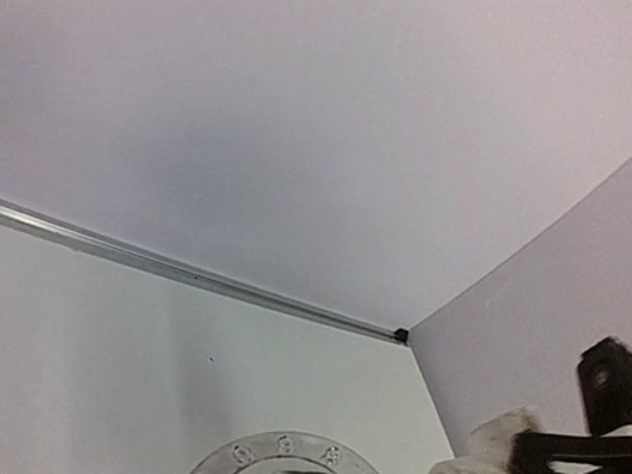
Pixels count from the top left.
Query: Estimate, in the real 3D scene, the distance from pixel (255, 270) to pixel (460, 242). Use cm.
Result: 33.3 cm
Query: So how far away from us is pixel (325, 103) in this picture (cm)?
Result: 48.9 cm
Query: Which one's nearer, pixel (460, 242) or pixel (484, 27)?
Result: pixel (484, 27)
Query: How far is pixel (114, 315) from me, looking through this camera (cm)?
Result: 44.6 cm
Query: Would you say pixel (54, 156) is behind pixel (255, 270), depth-wise, from the camera's view? (yes/no)
Result: no
Query: Could you estimate how far pixel (437, 41) is from the camera (cm)?
Result: 46.6 cm
